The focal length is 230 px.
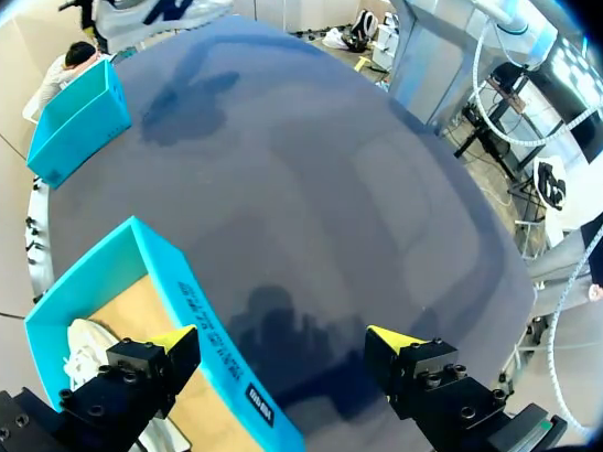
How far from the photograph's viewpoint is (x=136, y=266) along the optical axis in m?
0.277

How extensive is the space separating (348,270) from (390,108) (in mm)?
446

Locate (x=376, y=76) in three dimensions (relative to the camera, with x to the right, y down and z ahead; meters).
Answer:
(0.769, -1.492, 1.894)

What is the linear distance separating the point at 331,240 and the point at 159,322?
0.309m

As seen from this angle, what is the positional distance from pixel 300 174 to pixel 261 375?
1.121ft

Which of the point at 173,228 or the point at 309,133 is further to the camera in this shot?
the point at 309,133

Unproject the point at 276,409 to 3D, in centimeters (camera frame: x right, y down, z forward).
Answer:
(-3.0, 25.2, 24.7)

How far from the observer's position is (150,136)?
0.439 meters

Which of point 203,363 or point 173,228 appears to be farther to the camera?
point 173,228

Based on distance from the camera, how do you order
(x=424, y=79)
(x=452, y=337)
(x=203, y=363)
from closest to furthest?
(x=203, y=363) → (x=452, y=337) → (x=424, y=79)

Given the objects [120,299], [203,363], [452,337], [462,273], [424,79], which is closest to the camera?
[203,363]

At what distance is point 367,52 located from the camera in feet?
6.991

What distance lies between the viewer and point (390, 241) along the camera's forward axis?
0.384 metres

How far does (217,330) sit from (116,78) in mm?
820

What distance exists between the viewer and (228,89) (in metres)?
0.511

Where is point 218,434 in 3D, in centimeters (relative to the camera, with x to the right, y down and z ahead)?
(-12.1, 32.1, 23.3)

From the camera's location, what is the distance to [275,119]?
47.1 cm

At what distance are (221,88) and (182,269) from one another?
1.578 ft

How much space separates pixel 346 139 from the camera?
1.521 ft

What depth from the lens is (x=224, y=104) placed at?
1.594 feet

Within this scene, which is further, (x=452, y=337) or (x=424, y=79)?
(x=424, y=79)

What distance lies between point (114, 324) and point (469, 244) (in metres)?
0.700

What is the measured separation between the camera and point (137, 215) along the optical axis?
1.189 feet
